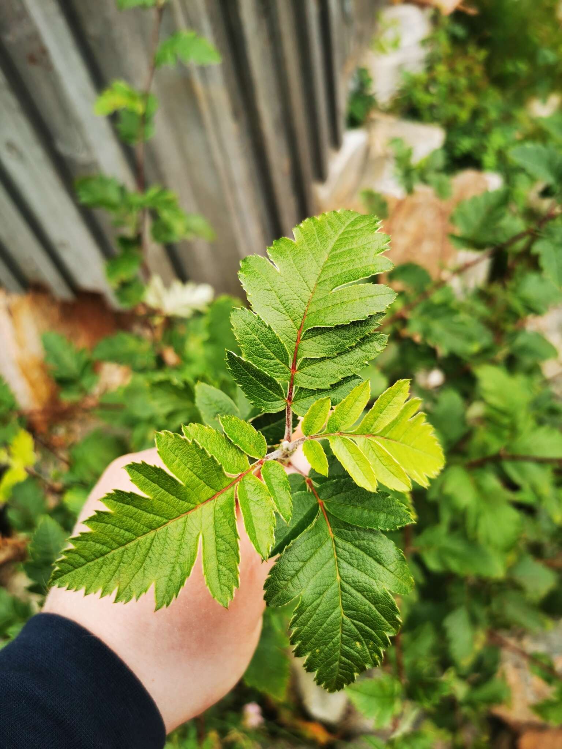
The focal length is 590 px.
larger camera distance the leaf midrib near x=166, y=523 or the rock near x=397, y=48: rock
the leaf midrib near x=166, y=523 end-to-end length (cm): 6.8
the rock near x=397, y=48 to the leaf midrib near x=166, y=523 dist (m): 1.104
